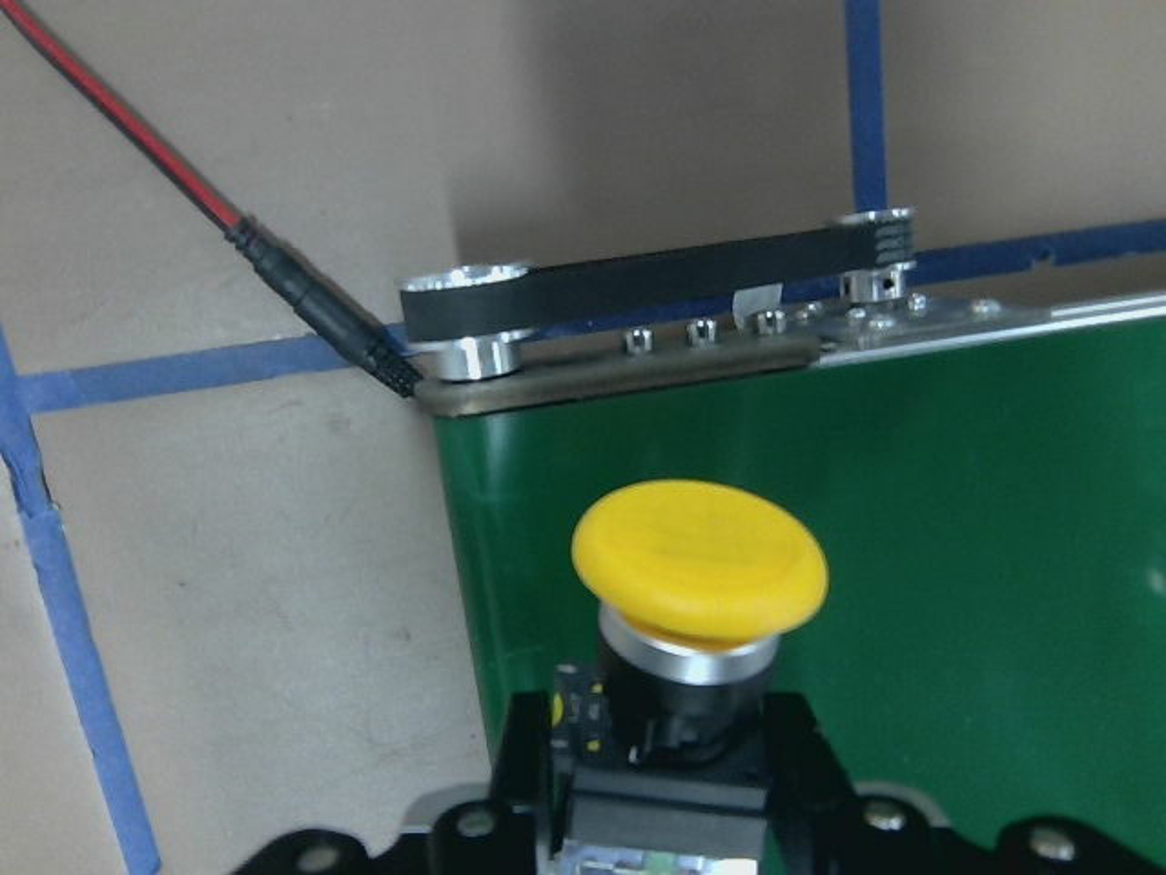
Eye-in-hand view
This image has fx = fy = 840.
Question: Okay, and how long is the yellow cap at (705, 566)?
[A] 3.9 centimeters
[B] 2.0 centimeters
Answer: [A]

